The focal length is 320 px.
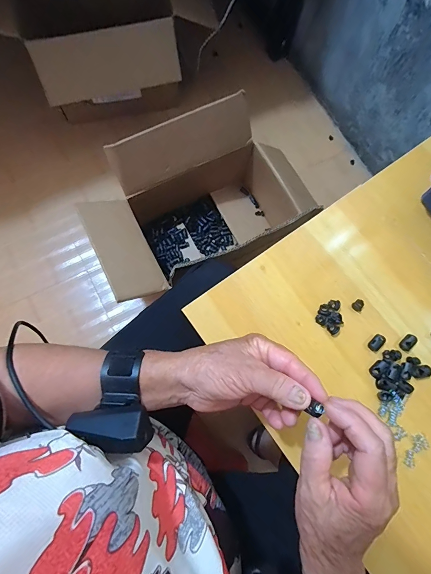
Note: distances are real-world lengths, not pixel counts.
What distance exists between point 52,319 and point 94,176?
44.1cm

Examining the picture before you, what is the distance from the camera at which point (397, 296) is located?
42.0 cm

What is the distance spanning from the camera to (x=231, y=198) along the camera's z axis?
37.47 inches

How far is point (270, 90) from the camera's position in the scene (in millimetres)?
1088

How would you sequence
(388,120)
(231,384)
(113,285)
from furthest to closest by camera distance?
(388,120) → (113,285) → (231,384)

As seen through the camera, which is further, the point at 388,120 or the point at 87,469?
the point at 388,120

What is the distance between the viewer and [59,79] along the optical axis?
0.792m

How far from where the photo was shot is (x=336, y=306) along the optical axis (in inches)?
15.57

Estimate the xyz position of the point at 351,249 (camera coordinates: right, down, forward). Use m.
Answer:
(0.176, -0.048, 0.418)

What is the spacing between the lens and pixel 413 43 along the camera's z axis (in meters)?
0.742

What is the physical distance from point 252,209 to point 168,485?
31.43 inches

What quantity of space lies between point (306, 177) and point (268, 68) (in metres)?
0.408

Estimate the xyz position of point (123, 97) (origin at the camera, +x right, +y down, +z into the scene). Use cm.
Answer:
(-26.1, -54.0, 91.8)

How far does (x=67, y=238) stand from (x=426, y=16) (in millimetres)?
993

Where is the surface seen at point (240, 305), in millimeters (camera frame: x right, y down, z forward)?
(31, 22, 396)

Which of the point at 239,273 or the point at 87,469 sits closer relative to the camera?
the point at 87,469

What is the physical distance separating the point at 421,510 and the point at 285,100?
3.737ft

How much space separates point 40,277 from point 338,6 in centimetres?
108.9

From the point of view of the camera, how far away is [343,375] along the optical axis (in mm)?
377

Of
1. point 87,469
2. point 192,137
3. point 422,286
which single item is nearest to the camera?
point 87,469

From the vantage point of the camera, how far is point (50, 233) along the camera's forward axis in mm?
904

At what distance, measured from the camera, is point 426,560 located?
1.149 feet

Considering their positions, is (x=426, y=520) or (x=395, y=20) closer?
(x=426, y=520)
